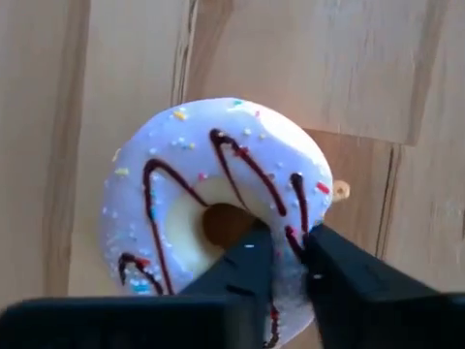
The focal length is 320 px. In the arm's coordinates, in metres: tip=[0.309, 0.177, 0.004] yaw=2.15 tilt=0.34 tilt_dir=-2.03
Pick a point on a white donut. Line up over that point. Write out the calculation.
White donut: at (219, 150)
Going straight down, the gripper lands at: (291, 228)
Error right in the image ≈ -0.019 m
Error up in the image ≈ 0.027 m
Image right, in the arm's axes = (cos(yaw), sin(yaw)) = (cos(2.15), sin(2.15)) = (-0.547, 0.837)
Image up, in the arm's axes = (-sin(yaw), cos(yaw)) = (-0.837, -0.547)
Move = error right × image right + error up × image up = -0.019 × (-0.547, 0.837) + 0.027 × (-0.837, -0.547) = (-0.012, -0.031) m
Target = tip + move = (0.309, 0.177) + (-0.012, -0.031) = (0.297, 0.146) m
Length of the move = √((-0.012)² + (-0.031)²) = 0.033 m
Lined up before the move (within 0.02 m)? 0.033 ≥ 0.02, so no
